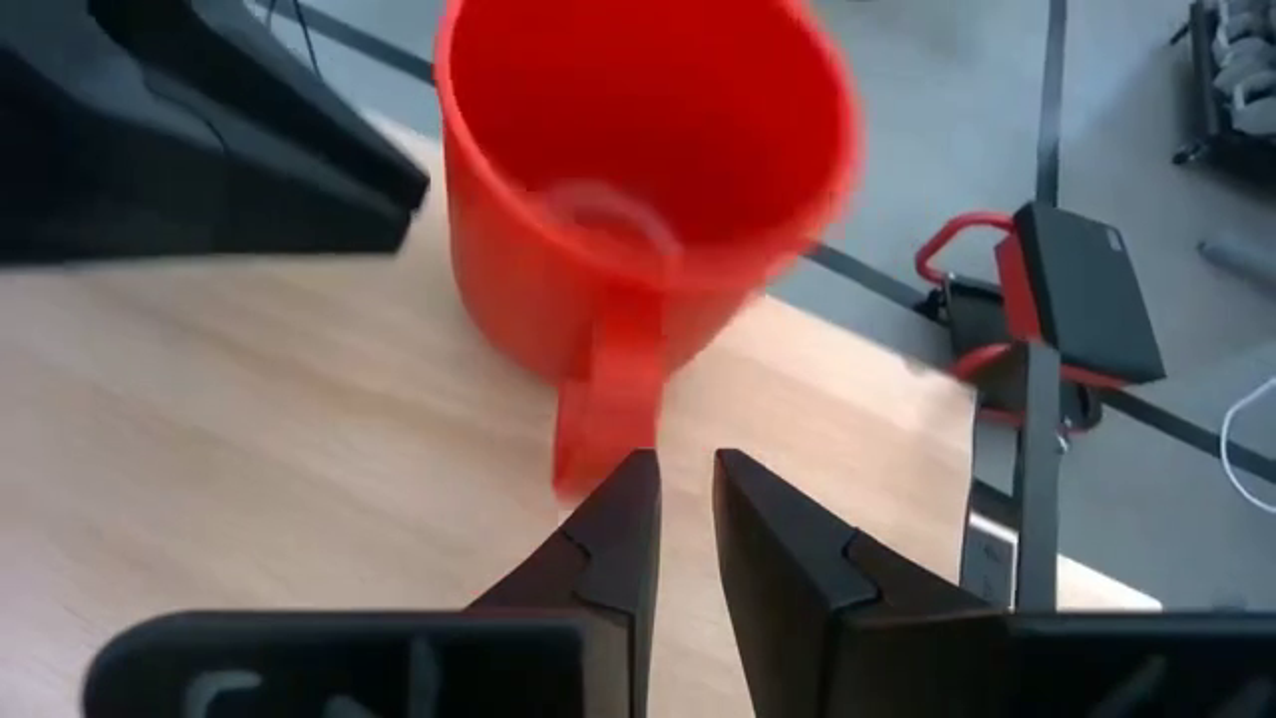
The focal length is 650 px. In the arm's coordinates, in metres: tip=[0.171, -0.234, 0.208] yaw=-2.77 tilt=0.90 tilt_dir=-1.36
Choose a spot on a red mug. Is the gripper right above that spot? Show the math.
Red mug: pixel (652, 132)
Going straight down, the gripper lands at: (617, 571)
Offset right in the picture ~ 0.000 m
Offset up in the picture ~ 0.112 m
Picture right, in the arm's axes = (cos(yaw), sin(yaw)) = (cos(-2.77), sin(-2.77)) = (-0.932, -0.363)
Picture up, in the arm's axes = (-sin(yaw), cos(yaw)) = (0.363, -0.932)
Move = offset right * picture right + offset up * picture up = 0.000 * (-0.932, -0.363) + 0.112 * (0.363, -0.932) = (0.041, -0.104) m
Goal = tip + move = (0.171, -0.234) + (0.041, -0.104) = (0.212, -0.338) m
Distance to move = sqrt(0.041**2 + (-0.104)**2) = 0.112 m
Lined up (within 0.02 m)? 0.112 >= 0.02, so no
